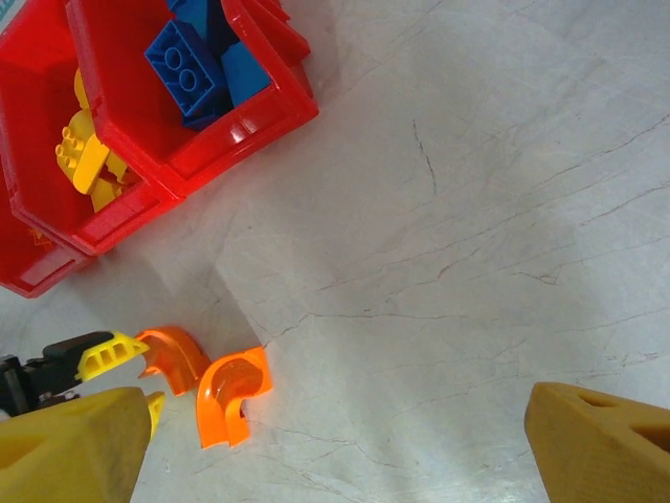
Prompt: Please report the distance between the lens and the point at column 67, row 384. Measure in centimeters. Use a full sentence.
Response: In camera coordinates, the point at column 67, row 384 has a depth of 26.5cm.

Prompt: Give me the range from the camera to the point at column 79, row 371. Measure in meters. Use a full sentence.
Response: The distance from the camera to the point at column 79, row 371 is 0.272m.

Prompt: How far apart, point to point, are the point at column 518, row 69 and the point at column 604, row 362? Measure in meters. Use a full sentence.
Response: Between the point at column 518, row 69 and the point at column 604, row 362, the distance is 0.149m.

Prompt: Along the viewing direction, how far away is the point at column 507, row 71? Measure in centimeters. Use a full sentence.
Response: The point at column 507, row 71 lies at roughly 21.1cm from the camera.

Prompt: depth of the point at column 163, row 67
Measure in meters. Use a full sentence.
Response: From the viewpoint of this photo, the point at column 163, row 67 is 0.264m away.

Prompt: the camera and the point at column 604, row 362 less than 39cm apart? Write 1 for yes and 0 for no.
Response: 1

